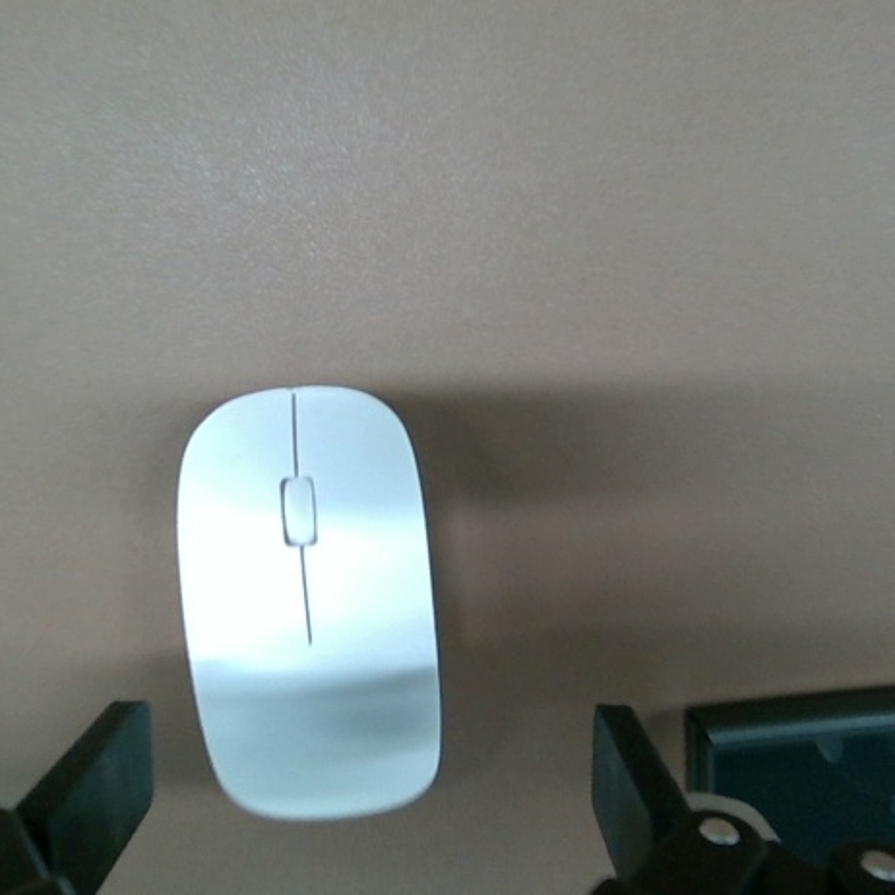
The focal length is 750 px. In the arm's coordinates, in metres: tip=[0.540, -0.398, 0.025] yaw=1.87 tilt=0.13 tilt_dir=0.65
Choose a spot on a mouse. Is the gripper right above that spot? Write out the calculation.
Mouse: pixel (308, 597)
Where the gripper would land: (374, 682)
Gap right in the image ~ -0.014 m
Gap up in the image ~ 0.022 m
Image right, in the arm's axes = (cos(yaw), sin(yaw)) = (cos(1.87), sin(1.87)) = (-0.295, 0.956)
Image up, in the arm's axes = (-sin(yaw), cos(yaw)) = (-0.956, -0.295)
Move = gap right * image right + gap up * image up = -0.014 * (-0.295, 0.956) + 0.022 * (-0.956, -0.295) = (-0.017, -0.020) m
Target = tip + move = (0.540, -0.398) + (-0.017, -0.020) = (0.523, -0.418) m
Distance to move = sqrt((-0.017)**2 + (-0.020)**2) = 0.026 m
Lined up (within 0.02 m)? 0.026 >= 0.02, so no
